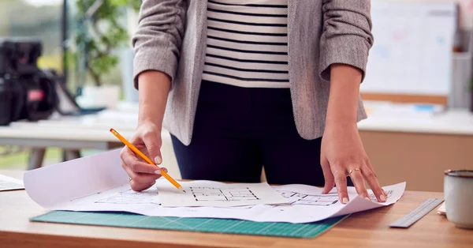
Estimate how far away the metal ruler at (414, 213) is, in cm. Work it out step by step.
Edges: (396, 228), (440, 198)
Actual size ≈ 9.6 cm
Size in pixels = √((440 − 396)² + (228 − 198)²) = 53 px
Focal length ≈ 1000 px
Depth = focal length × actual size ÷ size in pixels = 1000 × 9.6 ÷ 53 = 181.1 cm
